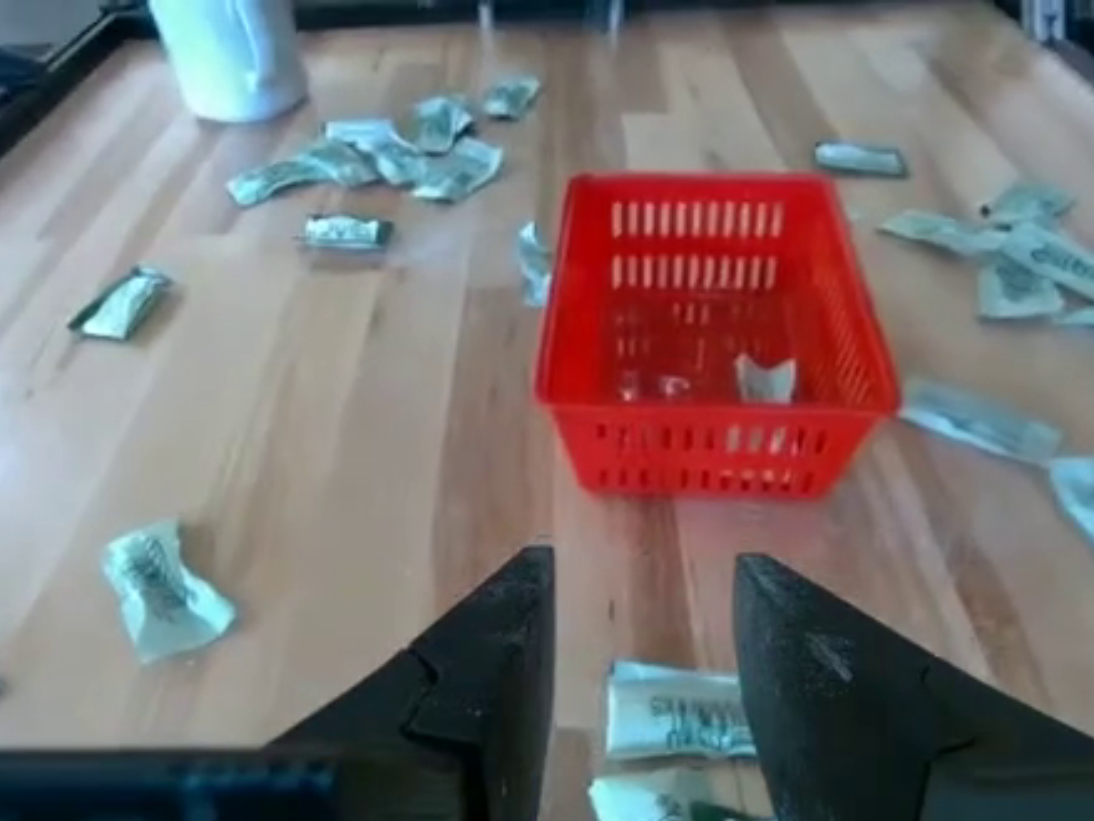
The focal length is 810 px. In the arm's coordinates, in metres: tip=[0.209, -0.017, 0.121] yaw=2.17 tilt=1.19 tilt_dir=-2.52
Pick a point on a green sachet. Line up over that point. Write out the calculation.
Green sachet: at (175, 610)
Where the gripper would land: below the picture
Error right in the picture ≈ -0.152 m
Error up in the picture ≈ 0.093 m
Picture right, in the arm's axes = (cos(yaw), sin(yaw)) = (cos(2.17), sin(2.17)) = (-0.564, 0.826)
Picture up, in the arm's axes = (-sin(yaw), cos(yaw)) = (-0.826, -0.564)
Move = error right * picture right + error up * picture up = -0.152 * (-0.564, 0.826) + 0.093 * (-0.826, -0.564) = (0.009, -0.178) m
Target = tip + move = (0.209, -0.017) + (0.009, -0.178) = (0.218, -0.195) m
Length of the move = sqrt(0.009^2 + (-0.178)^2) = 0.178 m
Lined up already (within 0.02 m)? 0.178 >= 0.02, so no
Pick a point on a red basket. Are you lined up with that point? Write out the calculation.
Red basket: at (707, 264)
Where the gripper would land: below the picture
Error right in the picture ≈ 0.040 m
Error up in the picture ≈ 0.268 m
Picture right, in the arm's axes = (cos(yaw), sin(yaw)) = (cos(2.17), sin(2.17)) = (-0.564, 0.826)
Picture up, in the arm's axes = (-sin(yaw), cos(yaw)) = (-0.826, -0.564)
Move = error right * picture right + error up * picture up = 0.040 * (-0.564, 0.826) + 0.268 * (-0.826, -0.564) = (-0.244, -0.118) m
Target = tip + move = (0.209, -0.017) + (-0.244, -0.118) = (-0.035, -0.135) m
Length of the move = sqrt((-0.244)^2 + (-0.118)^2) = 0.271 m
Lined up (within 0.02 m)? 0.271 >= 0.02, so no
